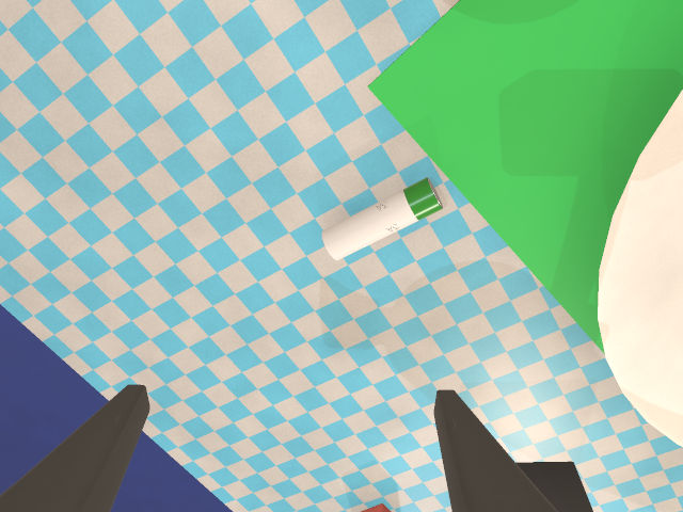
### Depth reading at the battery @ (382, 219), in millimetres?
212 mm

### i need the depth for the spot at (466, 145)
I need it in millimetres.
208 mm

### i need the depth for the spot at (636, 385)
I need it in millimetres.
236 mm

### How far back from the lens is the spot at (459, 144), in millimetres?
208 mm

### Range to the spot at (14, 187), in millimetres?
227 mm

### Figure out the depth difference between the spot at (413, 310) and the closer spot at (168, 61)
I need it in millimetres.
52 mm

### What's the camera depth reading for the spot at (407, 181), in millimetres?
218 mm

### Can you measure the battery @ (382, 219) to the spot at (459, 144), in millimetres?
42 mm

